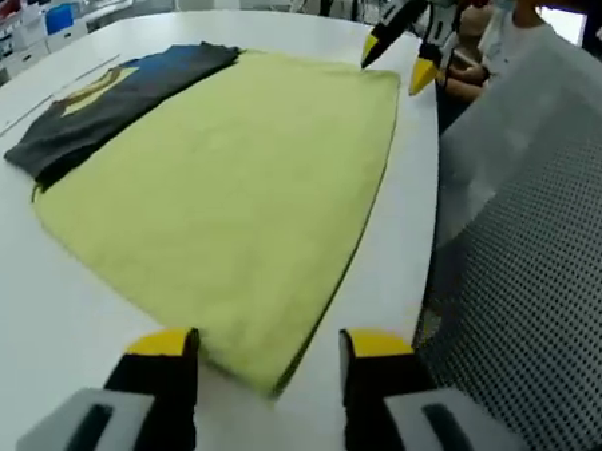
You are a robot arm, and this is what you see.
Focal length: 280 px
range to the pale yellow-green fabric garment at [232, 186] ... 7 inches.
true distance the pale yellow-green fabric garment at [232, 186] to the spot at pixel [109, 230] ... 4 inches.
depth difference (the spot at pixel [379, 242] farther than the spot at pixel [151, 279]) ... 1 inch.
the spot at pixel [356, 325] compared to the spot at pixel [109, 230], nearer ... The spot at pixel [356, 325].
